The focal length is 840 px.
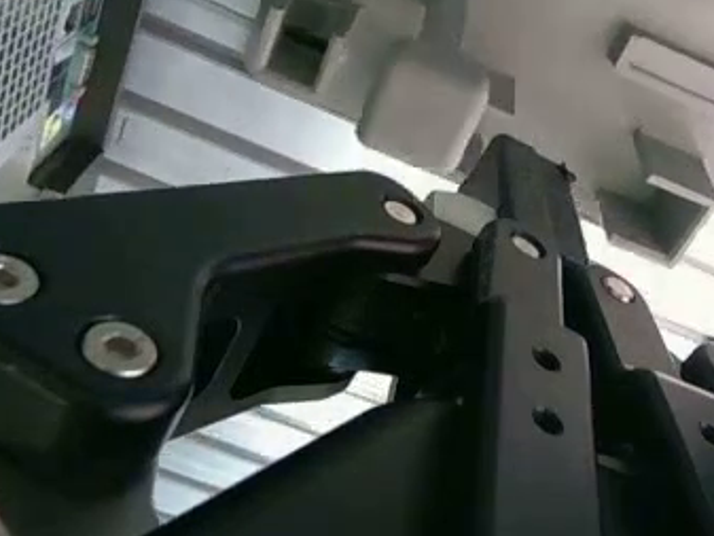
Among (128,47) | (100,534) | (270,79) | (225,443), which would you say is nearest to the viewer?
(100,534)

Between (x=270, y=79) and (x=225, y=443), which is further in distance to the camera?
(x=225, y=443)

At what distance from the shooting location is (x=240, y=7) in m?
0.36

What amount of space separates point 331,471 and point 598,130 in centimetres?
30.9

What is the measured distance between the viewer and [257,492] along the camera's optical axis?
0.245 feet

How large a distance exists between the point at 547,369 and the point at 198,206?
1.78 inches

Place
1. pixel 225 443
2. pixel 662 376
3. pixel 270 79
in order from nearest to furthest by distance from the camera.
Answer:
pixel 662 376 → pixel 270 79 → pixel 225 443

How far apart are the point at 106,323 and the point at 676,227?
313 millimetres

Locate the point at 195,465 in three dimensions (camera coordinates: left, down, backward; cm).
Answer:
(9.5, 11.7, -52.3)

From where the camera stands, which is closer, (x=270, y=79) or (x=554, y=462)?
(x=554, y=462)

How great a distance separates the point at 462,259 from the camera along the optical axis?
0.12 meters

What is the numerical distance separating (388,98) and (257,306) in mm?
125

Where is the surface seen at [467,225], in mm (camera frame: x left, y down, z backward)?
(-18, -7, -132)

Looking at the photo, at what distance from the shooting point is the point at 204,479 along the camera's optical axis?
20.87 inches

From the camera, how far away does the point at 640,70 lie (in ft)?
1.08

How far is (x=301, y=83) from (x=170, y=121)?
0.305 ft

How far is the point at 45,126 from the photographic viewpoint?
348mm

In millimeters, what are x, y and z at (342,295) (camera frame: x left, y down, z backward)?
(2, 4, -113)

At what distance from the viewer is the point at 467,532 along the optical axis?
0.233 ft

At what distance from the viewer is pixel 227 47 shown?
0.37m

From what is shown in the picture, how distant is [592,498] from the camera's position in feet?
0.25
